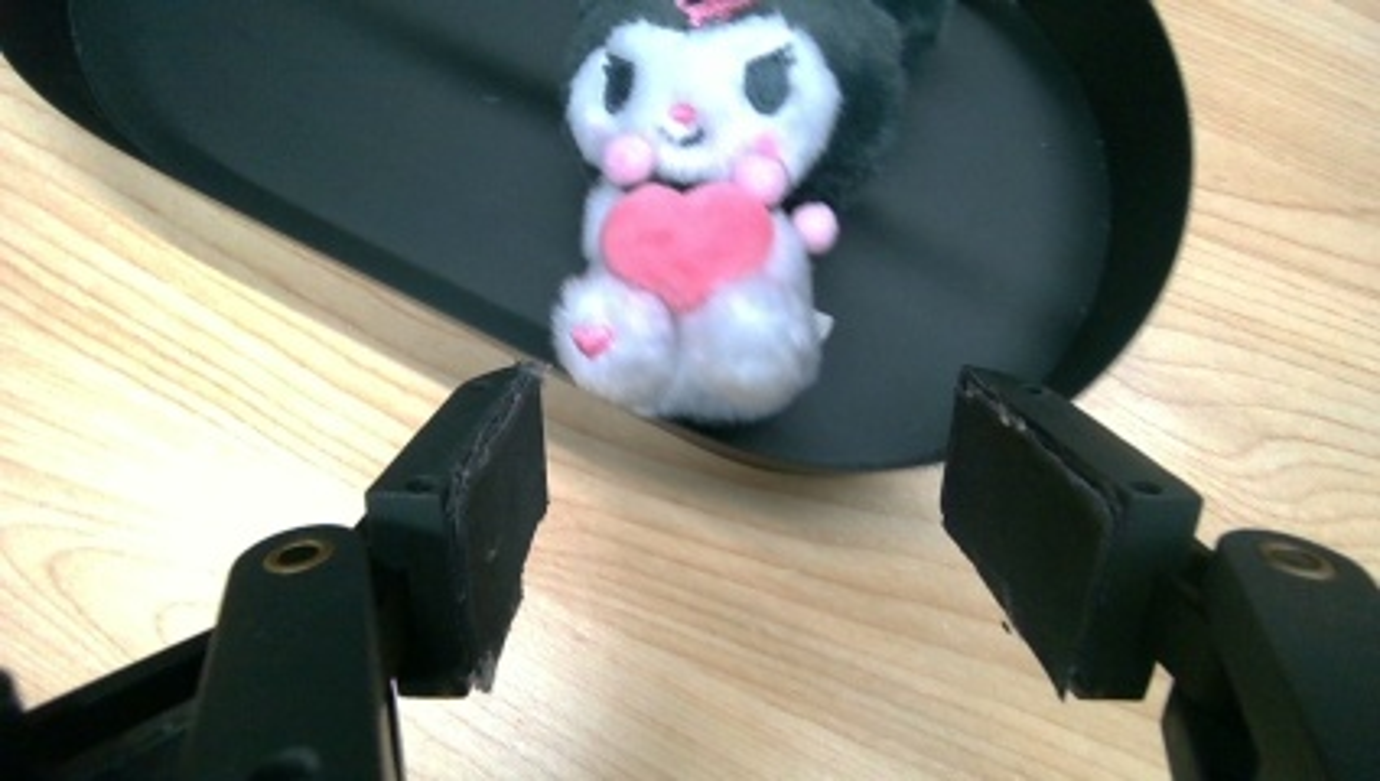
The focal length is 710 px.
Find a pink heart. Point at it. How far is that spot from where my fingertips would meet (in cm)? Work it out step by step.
Where the fingertips would meet: pixel (744, 431), depth ≈ 11.2 cm
Pink heart: pixel (688, 239), depth ≈ 13.6 cm
Ahead = object depth − fingertip depth = 13.6 − 11.2 = 2.4 cm
Right of the fingertips ≈ -0.9 cm
Down from the fingertips ≈ -3.5 cm
Straight-line distance = √(ahead² + right² + down²) = √(2.4² + (-0.9)² + (-3.5)²) = 4.3 cm
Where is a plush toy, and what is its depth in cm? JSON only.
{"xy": [733, 105], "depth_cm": 14.3}
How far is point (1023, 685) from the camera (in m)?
0.164
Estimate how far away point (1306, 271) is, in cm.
18.2
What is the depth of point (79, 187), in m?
0.184
